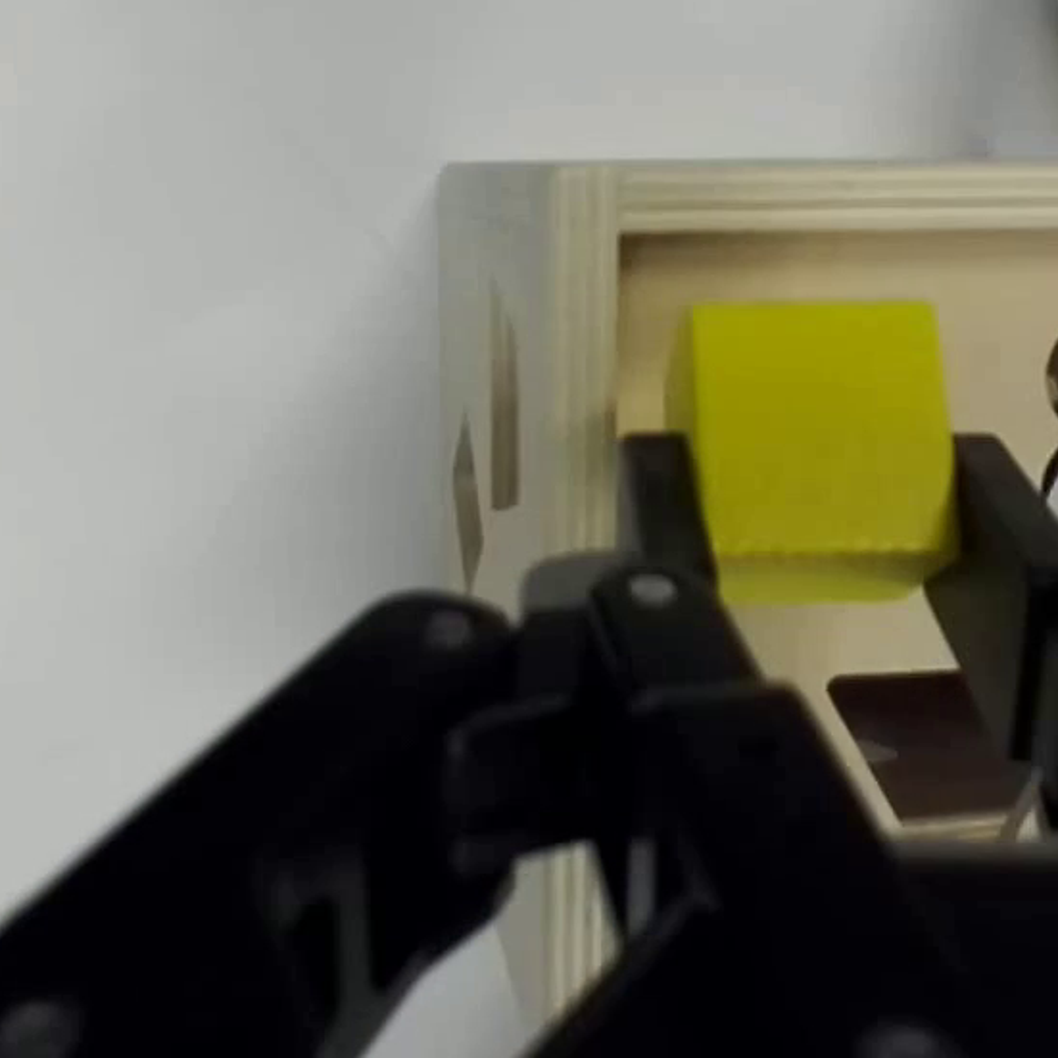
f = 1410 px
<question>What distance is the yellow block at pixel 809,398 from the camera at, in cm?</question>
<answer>Close to 16 cm.</answer>
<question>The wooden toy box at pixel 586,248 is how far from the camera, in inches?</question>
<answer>The depth is 7 in.</answer>
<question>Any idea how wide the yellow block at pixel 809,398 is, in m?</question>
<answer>The yellow block at pixel 809,398: about 0.03 m.</answer>
